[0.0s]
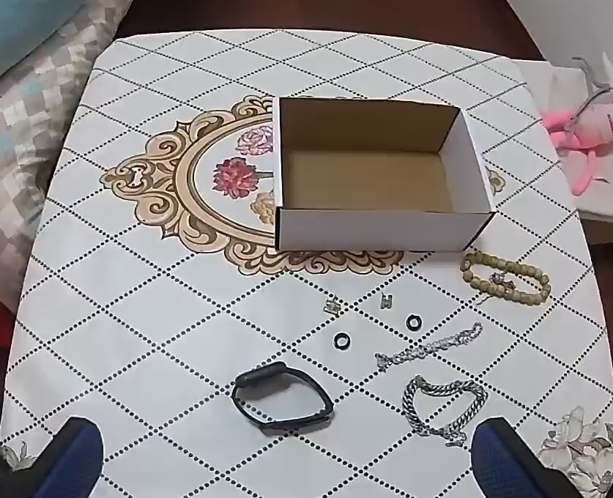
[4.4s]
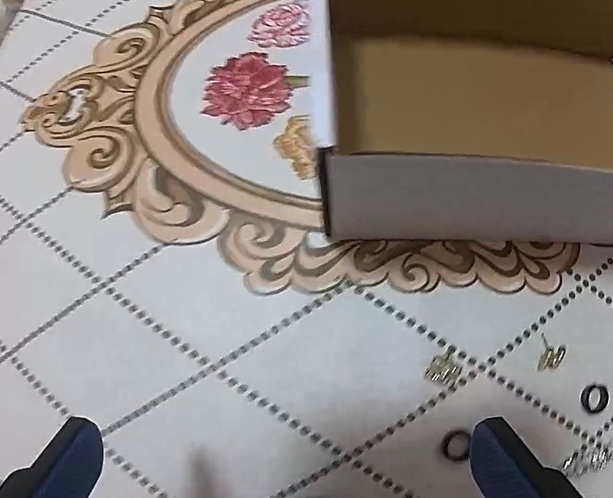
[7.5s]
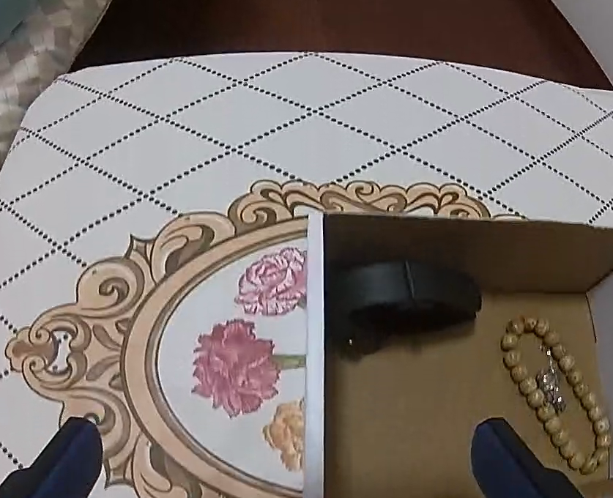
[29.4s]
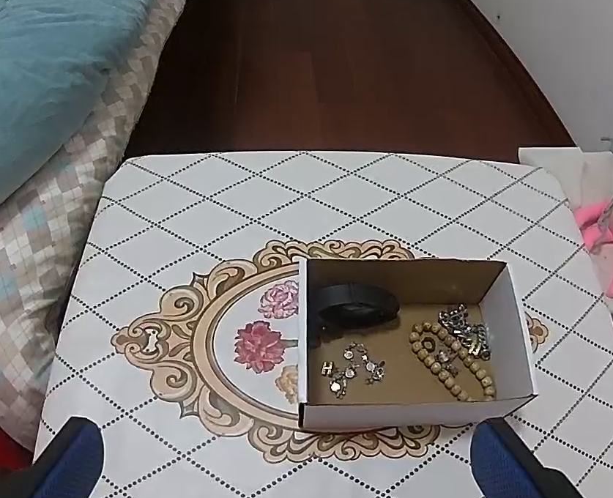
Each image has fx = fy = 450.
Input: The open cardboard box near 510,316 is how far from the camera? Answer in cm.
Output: 34.8 cm
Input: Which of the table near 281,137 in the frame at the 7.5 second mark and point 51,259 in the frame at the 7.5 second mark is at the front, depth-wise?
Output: point 51,259 in the frame at the 7.5 second mark
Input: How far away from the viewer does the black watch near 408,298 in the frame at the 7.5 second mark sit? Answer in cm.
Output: 18.4 cm
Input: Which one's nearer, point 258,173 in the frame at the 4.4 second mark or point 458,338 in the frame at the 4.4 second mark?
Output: point 458,338 in the frame at the 4.4 second mark
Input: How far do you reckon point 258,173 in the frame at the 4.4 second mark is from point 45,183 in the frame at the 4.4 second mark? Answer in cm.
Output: 11.4 cm
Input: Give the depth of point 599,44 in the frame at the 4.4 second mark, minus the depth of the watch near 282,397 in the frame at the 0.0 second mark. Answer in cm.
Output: -14.3 cm
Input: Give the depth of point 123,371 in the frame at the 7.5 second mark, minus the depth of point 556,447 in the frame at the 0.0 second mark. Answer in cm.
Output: -11.8 cm
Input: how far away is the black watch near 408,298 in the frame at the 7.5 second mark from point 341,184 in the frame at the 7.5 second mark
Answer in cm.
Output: 11.1 cm
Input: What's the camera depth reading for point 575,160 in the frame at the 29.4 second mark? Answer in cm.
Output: 88.3 cm
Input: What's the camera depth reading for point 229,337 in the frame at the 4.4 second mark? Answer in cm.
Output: 17.5 cm
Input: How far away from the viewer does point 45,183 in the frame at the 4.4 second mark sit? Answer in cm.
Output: 20.5 cm
